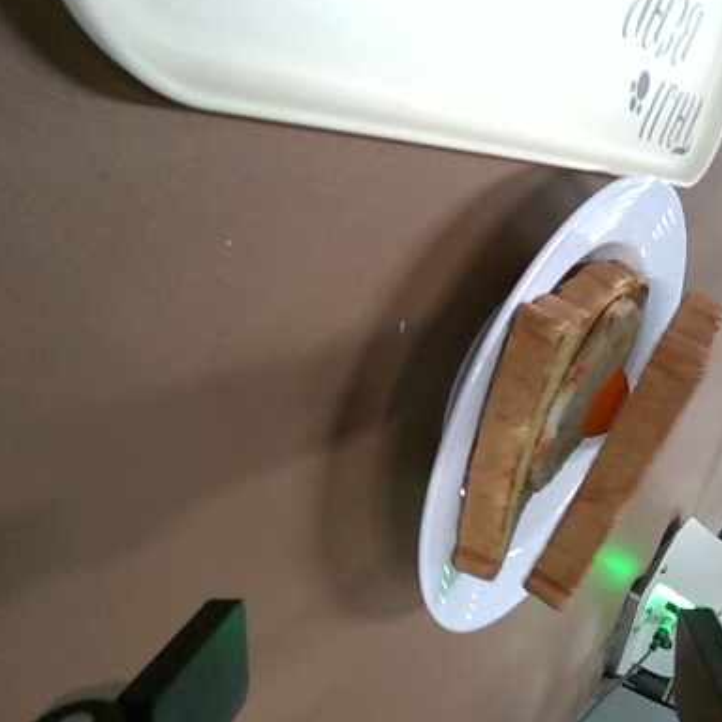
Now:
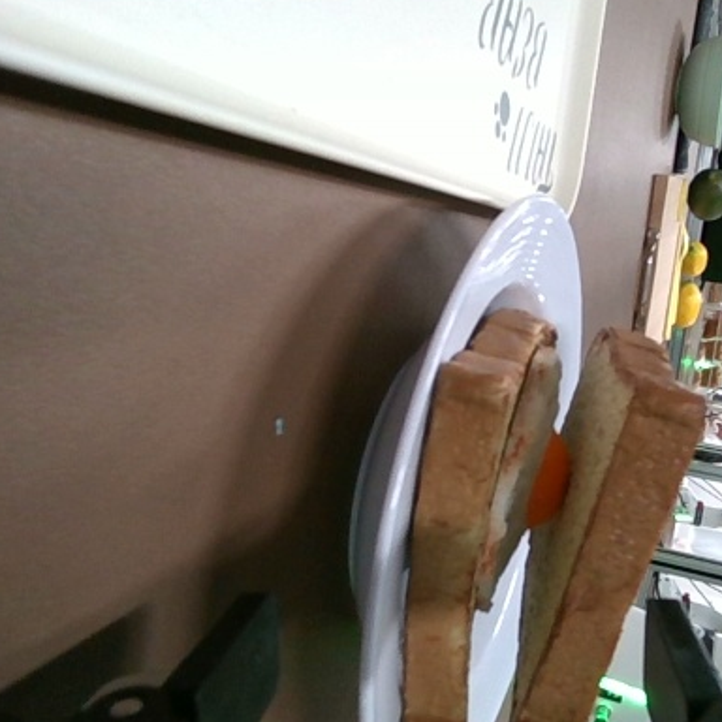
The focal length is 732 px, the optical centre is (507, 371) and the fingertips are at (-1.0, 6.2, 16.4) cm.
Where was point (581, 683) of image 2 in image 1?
[579, 552]
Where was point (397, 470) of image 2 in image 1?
[472, 373]
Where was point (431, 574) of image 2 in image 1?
[490, 451]
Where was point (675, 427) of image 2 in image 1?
[675, 381]
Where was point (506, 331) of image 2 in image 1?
[593, 281]
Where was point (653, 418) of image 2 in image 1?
[661, 371]
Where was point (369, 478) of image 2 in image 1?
[465, 374]
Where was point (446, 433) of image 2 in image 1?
[515, 354]
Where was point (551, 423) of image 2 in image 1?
[619, 361]
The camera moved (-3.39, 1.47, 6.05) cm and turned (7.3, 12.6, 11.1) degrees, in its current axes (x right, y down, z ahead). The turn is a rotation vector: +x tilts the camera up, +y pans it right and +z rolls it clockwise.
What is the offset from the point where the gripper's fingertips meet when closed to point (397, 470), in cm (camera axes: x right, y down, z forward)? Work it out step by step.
Same point in image 1: (472, 373)
Lens distortion: small
Corrected for the turn = (472, 373) rotated by (-7.3, -12.6, -11.1) degrees = (316, 491)
Disparity in x = 316 - 397 = -81 px
Pixels from centre = 316 - 507 = -191 px
Depth = (focal length * move right - pixels from centre * move ahead) / disparity = (732 * (-3.39) - (-191) * 6.05) / (-81) = (-2481.48 - (-1155.55)) / (-81) = -1325.93 / (-81) = 16.4 cm
Right of the camera = (x - centre x) * depth / focal length = (397 - 507) * 16.4 / 732 = -2.5 cm
Down from the camera = (y - centre y) * depth / focal length = (470 - 371) * 16.4 / 732 = 2.2 cm
From the fingertips = (right, down, depth) - fingertips = (-2.5, 2.2, 16.4) - (-1.0, 6.2, 16.4) = (-1.5, -4.0, 0.0) cm
Between the fingers? no
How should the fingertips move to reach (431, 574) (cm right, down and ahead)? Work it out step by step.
Same point in image 1: (490, 451)
Lens distortion: small
Corrected for the turn = (490, 451) rotated by (-7.3, -12.6, -11.1) degrees = (350, 569)
Disparity in x = 350 - 431 = -81 px
Pixels from centre = 350 - 507 = -157 px
Depth = (focal length * move right - pixels from centre * move ahead) / disparity = (732 * (-3.39) - (-157) * 6.05) / (-81) = (-2481.48 - (-949.85)) / (-81) = -1531.63 / (-81) = 18.9 cm
Right of the camera = (x - centre x) * depth / focal length = (431 - 507) * 18.9 / 732 = -2.0 cm
Down from the camera = (y - centre y) * depth / focal length = (574 - 371) * 18.9 / 732 = 5.2 cm
From the fingertips = (right, down, depth) - fingertips = (-2.0, 5.2, 18.9) - (-1.0, 6.2, 16.4) = (-1.0, -1.0, 2.5) cm
Between the fingers? no
